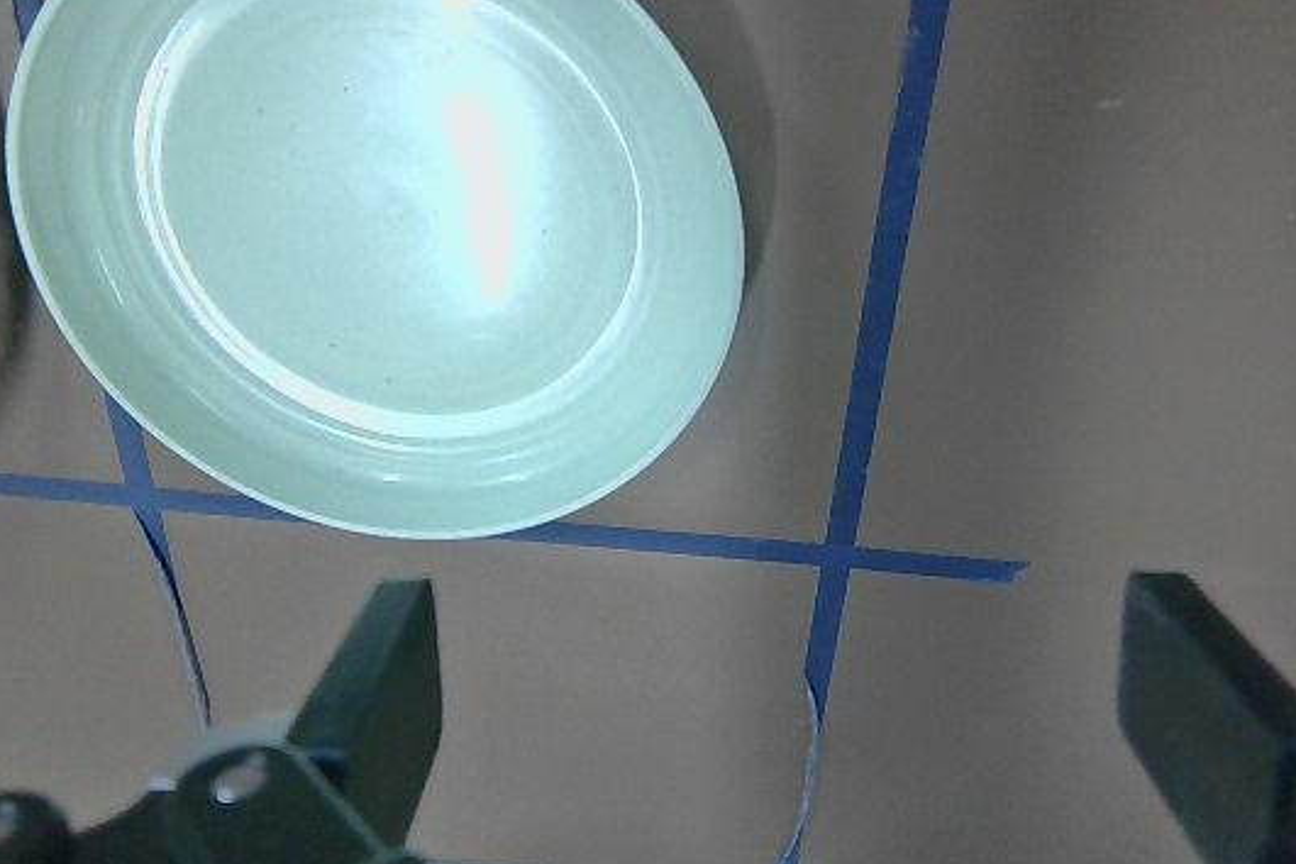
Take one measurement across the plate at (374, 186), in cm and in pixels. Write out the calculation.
Real span: about 19.1 cm
Opposite edges: (45, 10), (708, 389)
Span in the image = sqrt((708 - 45)^2 + (389 - 10)^2) = 764 px
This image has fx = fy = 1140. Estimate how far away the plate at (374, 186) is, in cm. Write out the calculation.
Distance from the camera = focal length * real span / span in the image = 1140 * 19.1 / 764 = 28.5 cm
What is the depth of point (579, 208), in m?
0.315
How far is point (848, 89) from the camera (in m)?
0.299
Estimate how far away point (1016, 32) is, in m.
0.290
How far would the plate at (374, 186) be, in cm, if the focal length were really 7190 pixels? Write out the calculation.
Distance from the camera = focal length * real span / span in the image = 7190 * 19.1 / 764 = 179.8 cm
